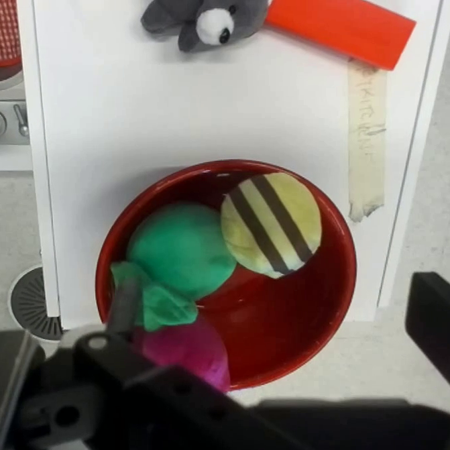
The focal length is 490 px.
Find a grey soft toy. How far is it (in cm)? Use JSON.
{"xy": [203, 21], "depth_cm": 25.2}
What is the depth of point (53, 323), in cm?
123.5
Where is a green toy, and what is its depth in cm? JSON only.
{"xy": [183, 251], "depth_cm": 27.5}
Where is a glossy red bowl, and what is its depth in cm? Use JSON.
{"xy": [284, 328], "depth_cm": 34.4}
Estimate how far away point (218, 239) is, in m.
0.278
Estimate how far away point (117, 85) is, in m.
0.297
